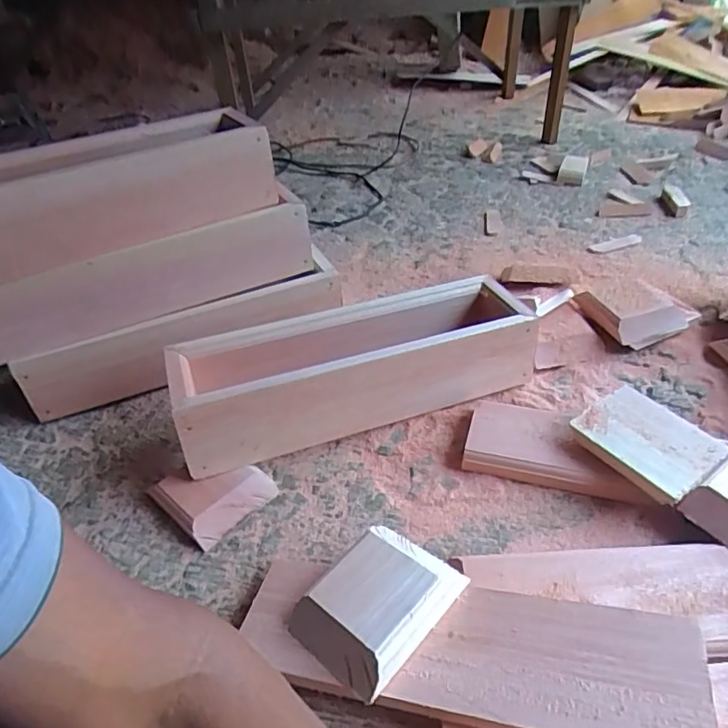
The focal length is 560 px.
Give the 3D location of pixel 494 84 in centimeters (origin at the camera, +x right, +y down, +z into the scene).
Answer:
(46.0, -98.5, 197.7)

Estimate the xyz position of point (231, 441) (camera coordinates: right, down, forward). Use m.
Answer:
(-0.160, 0.093, 0.676)

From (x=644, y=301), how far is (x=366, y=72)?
66.19 inches

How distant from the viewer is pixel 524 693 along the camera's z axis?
436 mm

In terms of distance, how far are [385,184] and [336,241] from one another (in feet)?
0.969

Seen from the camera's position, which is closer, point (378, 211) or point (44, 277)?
point (44, 277)

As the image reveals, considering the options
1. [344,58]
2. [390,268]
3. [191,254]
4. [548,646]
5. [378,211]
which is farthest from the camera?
[344,58]

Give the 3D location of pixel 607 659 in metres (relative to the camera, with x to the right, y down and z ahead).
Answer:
(0.193, 0.234, 0.444)

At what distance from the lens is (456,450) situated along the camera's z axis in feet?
2.380

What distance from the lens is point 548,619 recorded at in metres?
0.481

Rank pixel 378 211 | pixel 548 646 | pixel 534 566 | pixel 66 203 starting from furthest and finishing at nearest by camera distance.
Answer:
pixel 378 211
pixel 66 203
pixel 534 566
pixel 548 646

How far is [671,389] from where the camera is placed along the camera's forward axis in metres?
0.785

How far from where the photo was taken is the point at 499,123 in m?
1.685

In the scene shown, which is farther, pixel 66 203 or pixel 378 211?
pixel 378 211

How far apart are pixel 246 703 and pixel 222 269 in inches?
24.67

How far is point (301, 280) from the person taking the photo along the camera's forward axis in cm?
87.3

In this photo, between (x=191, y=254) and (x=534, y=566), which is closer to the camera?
(x=534, y=566)

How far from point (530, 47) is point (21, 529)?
213.1 centimetres

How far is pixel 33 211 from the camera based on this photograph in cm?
67.5

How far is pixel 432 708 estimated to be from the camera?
0.446 metres

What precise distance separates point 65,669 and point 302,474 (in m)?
0.493

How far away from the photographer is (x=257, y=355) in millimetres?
731

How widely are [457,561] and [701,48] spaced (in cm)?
206.0
